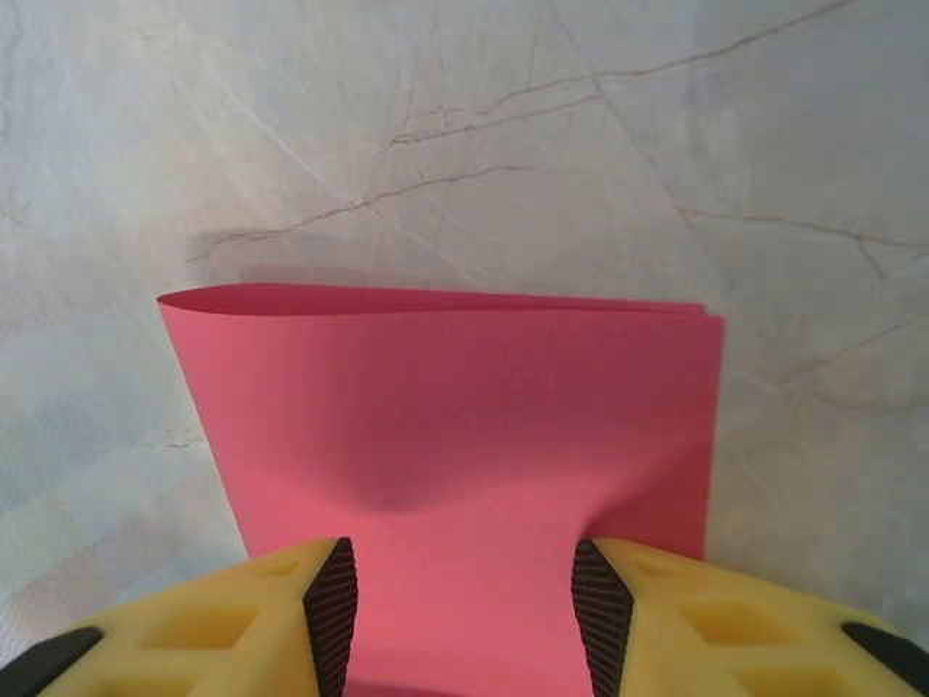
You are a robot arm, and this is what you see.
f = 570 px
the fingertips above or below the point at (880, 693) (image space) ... above
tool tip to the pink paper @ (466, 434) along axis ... 0.5 cm
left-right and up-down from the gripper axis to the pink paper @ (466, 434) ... left by 0.0 cm; up by 2.2 cm
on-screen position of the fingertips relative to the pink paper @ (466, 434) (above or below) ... below
